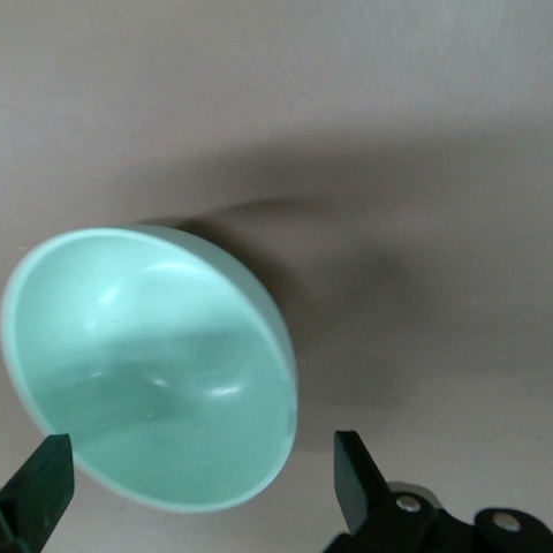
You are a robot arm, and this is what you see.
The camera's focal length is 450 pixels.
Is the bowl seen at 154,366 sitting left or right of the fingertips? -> Going by the photo, left.
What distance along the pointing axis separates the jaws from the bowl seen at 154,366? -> It's 7.5 cm.
